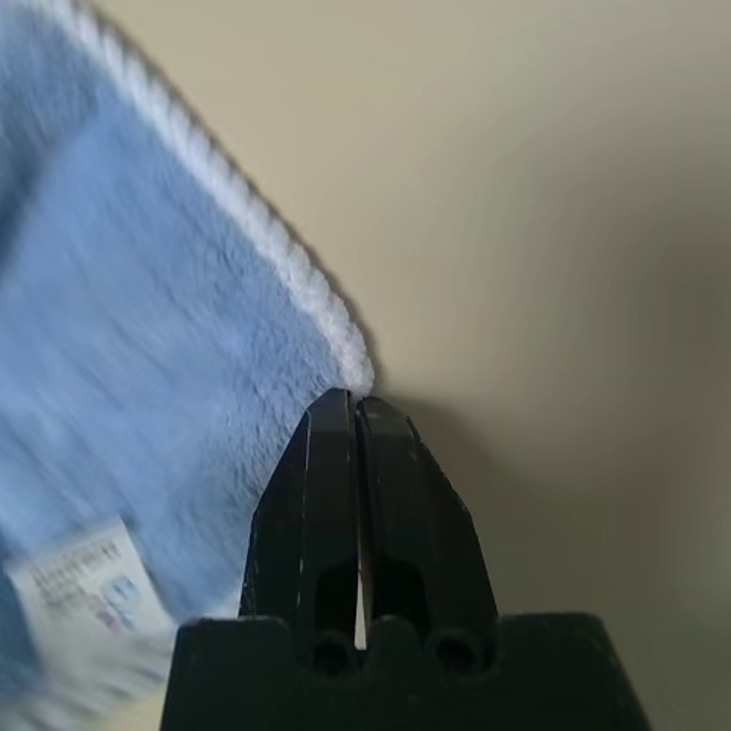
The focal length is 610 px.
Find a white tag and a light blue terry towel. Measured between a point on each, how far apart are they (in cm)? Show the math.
White tag: at (87, 594), depth ≈ 13.8 cm
Light blue terry towel: at (70, 328), depth ≈ 13.3 cm
Difference in the image plane ≈ 6.1 cm
Depth difference = 13.8 − 13.3 = 0.5 cm
Total distance = √(difference in the image plane² + depth difference²) = √(6.1² + 0.5²) = 6.1 cm
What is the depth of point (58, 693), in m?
0.146
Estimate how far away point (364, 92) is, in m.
0.127
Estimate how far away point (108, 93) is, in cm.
13.1
